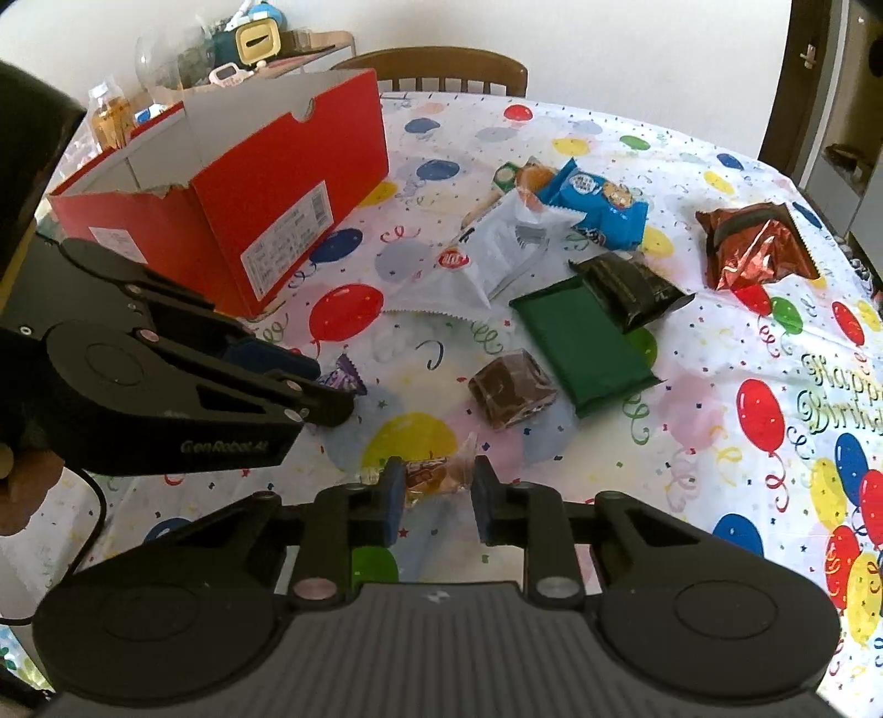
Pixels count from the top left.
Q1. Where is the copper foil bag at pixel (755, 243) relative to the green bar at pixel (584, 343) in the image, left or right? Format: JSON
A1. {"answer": "right"}

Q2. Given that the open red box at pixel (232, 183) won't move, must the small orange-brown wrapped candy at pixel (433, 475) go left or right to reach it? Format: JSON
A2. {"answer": "left"}

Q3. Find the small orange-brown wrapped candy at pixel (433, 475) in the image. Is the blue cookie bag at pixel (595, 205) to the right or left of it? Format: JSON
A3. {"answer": "right"}

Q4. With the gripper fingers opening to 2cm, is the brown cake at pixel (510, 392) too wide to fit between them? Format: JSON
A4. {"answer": true}

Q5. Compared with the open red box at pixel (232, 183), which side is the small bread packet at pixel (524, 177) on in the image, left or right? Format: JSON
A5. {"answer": "right"}

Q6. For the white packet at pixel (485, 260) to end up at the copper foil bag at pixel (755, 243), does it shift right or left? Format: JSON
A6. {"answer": "right"}

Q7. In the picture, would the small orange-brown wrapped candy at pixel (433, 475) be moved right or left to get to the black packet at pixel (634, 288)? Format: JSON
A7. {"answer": "right"}

